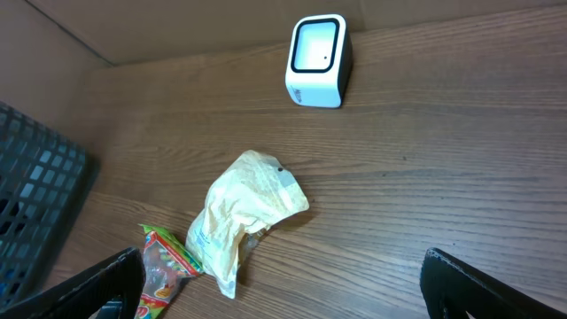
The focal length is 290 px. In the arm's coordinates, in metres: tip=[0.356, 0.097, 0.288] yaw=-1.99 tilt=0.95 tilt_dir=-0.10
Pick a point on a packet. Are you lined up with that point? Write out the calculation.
Packet: at (170, 264)
Where the gripper would land if it went straight down: (380, 288)
Offset right in the image ~ -0.291 m
Offset up in the image ~ 0.031 m
Image right, in the arm's axes = (cos(yaw), sin(yaw)) = (cos(-1.99), sin(-1.99)) = (-0.407, -0.913)
Image up, in the arm's axes = (-sin(yaw), cos(yaw)) = (0.913, -0.407)
Move = offset right * image right + offset up * image up = -0.291 * (-0.407, -0.913) + 0.031 * (0.913, -0.407) = (0.147, 0.253) m
New position = tip + move = (0.356, 0.097) + (0.147, 0.253) = (0.503, 0.350) m
Distance to move = sqrt(0.147**2 + 0.253**2) = 0.293 m
Lined up (within 0.02 m)? 0.293 >= 0.02, so no
